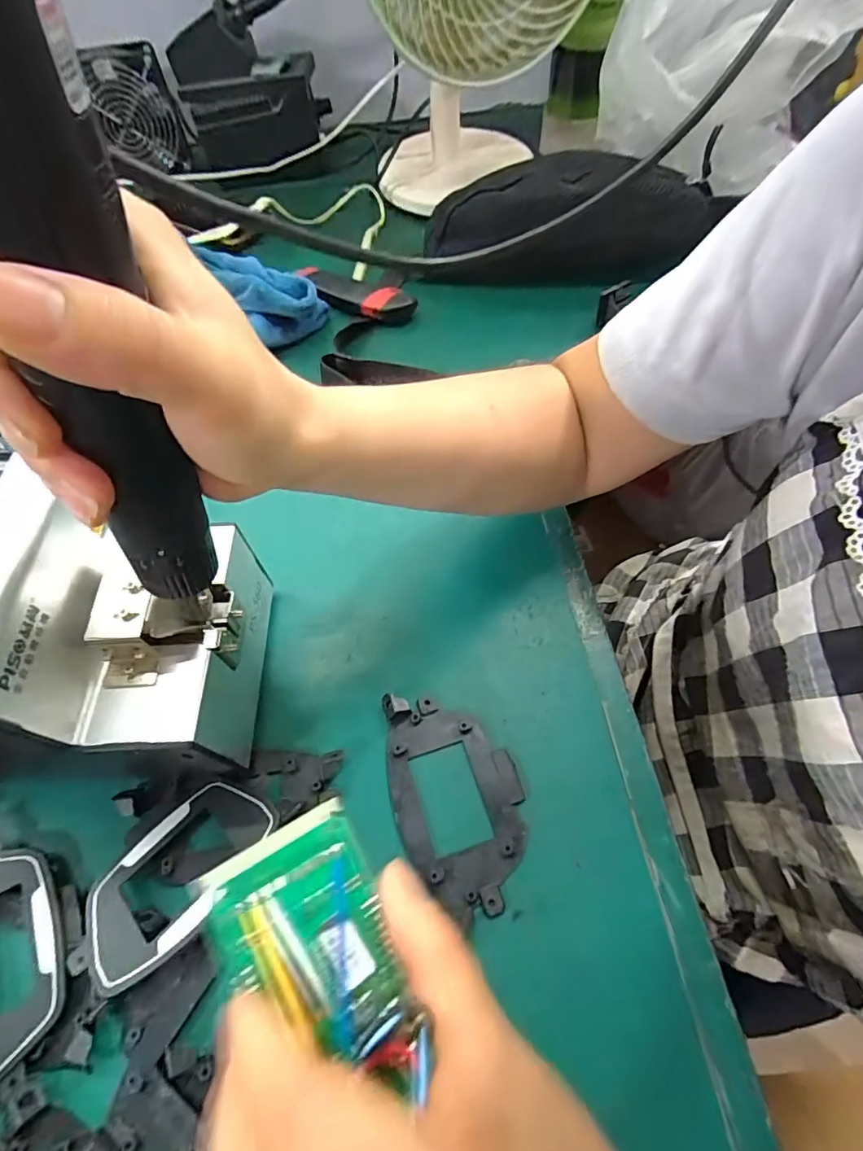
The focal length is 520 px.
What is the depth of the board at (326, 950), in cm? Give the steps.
Edges: (318, 805), (423, 1104)
Actual span ≈ 9.6 cm
Span in the image = √((423 - 318)² + (1104 - 805)²) = 317 px
Distance = focal length × actual span / span in the image = 520 × 9.6 / 317 = 15.7 cm
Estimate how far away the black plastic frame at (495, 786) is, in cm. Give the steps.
Edges: (454, 711), (466, 934)
Actual span ≈ 12.5 cm
Span in the image = √((466 - 454)² + (934 - 711)²) = 223 px
Distance = focal length × actual span / span in the image = 520 × 12.5 / 223 = 29.1 cm
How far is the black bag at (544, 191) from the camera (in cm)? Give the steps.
Edges: (429, 218), (727, 212)
Actual span ≈ 29.9 cm
Span in the image = √((727 - 429)² + (218 - 212)²) = 298 px
Distance = focal length × actual span / span in the image = 520 × 29.9 / 298 = 52.2 cm
